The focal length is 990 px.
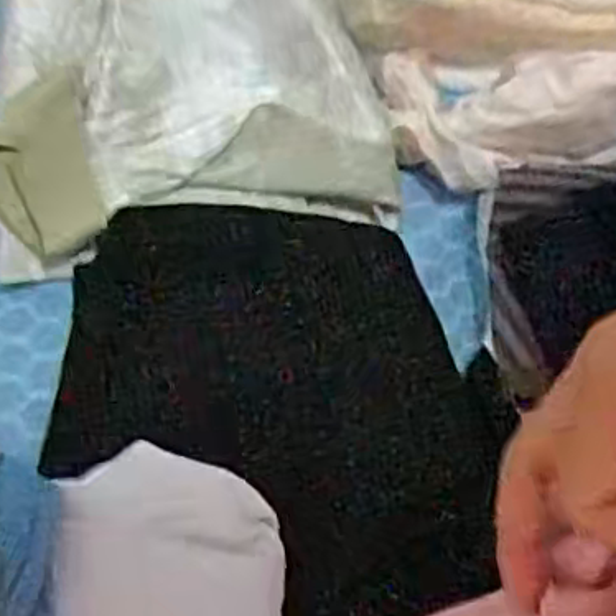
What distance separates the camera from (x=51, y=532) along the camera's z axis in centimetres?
39.5

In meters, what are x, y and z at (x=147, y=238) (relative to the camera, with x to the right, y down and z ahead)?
(-0.082, -0.036, 0.509)

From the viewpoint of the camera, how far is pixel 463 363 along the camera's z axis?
50.4 centimetres

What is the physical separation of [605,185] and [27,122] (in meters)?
0.313

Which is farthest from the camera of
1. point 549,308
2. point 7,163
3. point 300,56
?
point 300,56

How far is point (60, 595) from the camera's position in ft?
1.260

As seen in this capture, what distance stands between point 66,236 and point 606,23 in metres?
0.338

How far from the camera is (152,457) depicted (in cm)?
42.3

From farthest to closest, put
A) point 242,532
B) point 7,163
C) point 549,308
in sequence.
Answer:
1. point 7,163
2. point 549,308
3. point 242,532

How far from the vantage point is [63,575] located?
38.8 cm

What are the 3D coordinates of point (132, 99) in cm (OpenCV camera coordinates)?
(-9.9, -11.7, 56.1)

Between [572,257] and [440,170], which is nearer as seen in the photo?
[572,257]

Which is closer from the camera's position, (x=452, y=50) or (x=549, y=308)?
(x=549, y=308)

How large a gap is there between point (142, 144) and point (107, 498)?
209 mm

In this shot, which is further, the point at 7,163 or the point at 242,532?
the point at 7,163

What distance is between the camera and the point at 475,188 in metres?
0.550

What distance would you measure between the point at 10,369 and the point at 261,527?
16.2cm

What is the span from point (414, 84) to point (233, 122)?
0.115 meters

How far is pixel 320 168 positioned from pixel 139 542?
0.230 meters

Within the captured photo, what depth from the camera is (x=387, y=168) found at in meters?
0.535

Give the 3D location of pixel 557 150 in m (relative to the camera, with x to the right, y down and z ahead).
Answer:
(0.139, -0.088, 0.554)

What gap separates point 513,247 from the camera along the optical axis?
50.0cm

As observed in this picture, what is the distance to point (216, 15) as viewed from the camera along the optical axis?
0.610m
